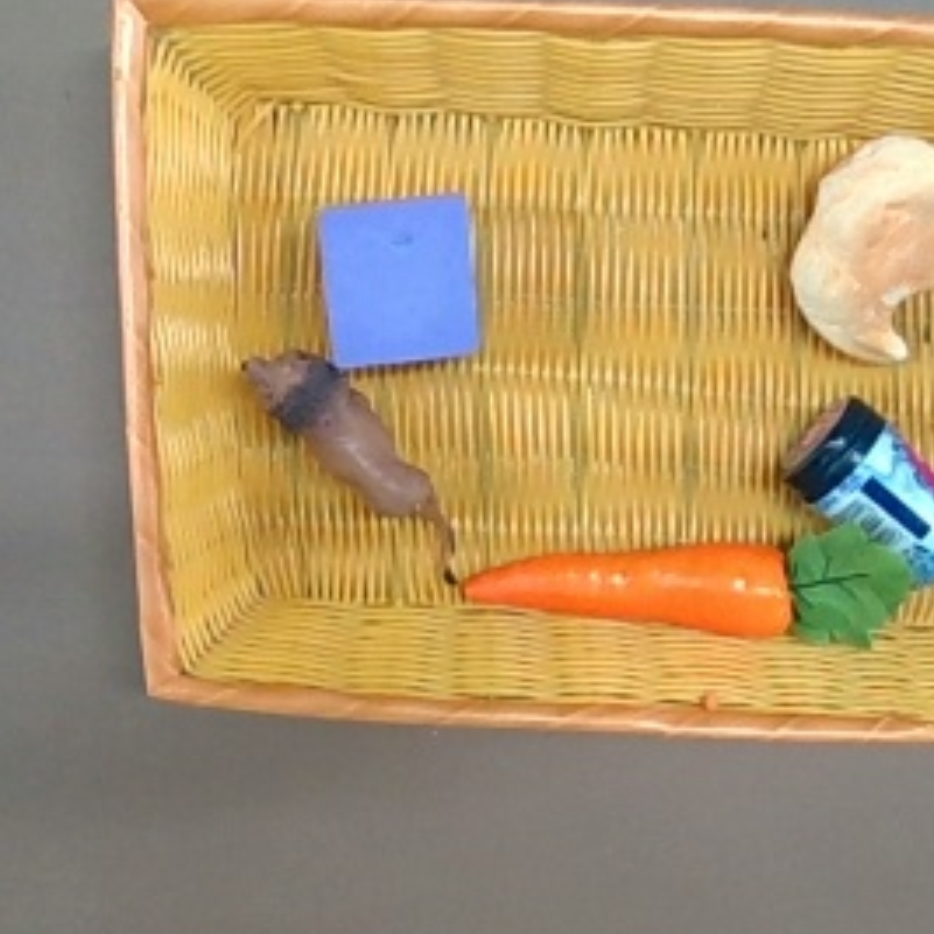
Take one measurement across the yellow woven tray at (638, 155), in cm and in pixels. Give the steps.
True span ≈ 28.5 cm
Opposite edges: (599, 727), (622, 7)
Span in pixels = √((622 − 599)² + (727 − 7)²) = 720 px
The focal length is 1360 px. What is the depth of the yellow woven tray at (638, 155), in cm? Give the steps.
Depth = focal length × true span ÷ span in pixels = 1360 × 28.5 ÷ 720 = 53.8 cm
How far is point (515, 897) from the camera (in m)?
0.635
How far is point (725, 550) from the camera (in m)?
0.594
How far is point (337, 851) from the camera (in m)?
0.633
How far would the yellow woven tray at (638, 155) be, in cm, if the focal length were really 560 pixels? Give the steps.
Depth = focal length × true span ÷ span in pixels = 560 × 28.5 ÷ 720 = 22.2 cm
